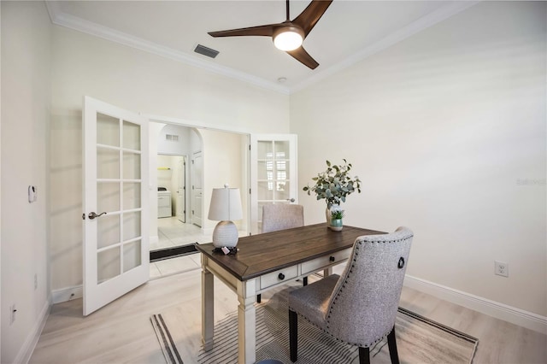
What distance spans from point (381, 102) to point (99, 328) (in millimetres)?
3697

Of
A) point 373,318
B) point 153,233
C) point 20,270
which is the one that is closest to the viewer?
point 373,318

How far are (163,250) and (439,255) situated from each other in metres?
3.99

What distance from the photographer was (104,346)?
1.64 meters

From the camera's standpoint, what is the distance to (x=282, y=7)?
214 centimetres

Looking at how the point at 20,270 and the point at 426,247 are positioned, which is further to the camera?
the point at 426,247

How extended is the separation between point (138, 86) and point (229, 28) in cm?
128

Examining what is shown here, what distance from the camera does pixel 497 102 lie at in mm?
1980

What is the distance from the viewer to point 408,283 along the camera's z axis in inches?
101

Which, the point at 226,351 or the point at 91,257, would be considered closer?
the point at 226,351

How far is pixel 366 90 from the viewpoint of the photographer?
295 cm

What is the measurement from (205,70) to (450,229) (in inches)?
141

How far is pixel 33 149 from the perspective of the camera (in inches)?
68.5

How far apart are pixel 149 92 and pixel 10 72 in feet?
4.69

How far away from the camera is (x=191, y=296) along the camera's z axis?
2355 mm

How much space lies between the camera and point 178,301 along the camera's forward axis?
227 cm

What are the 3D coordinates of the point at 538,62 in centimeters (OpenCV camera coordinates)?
(214, -96, 179)

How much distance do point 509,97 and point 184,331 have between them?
3.37 metres

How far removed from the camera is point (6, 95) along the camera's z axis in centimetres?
134

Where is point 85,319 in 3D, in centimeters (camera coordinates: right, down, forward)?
(-165, 121, 196)

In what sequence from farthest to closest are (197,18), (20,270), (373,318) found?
(197,18) > (20,270) > (373,318)

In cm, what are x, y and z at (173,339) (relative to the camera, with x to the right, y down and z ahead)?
(-77, 121, 170)

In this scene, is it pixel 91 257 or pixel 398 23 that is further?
pixel 398 23
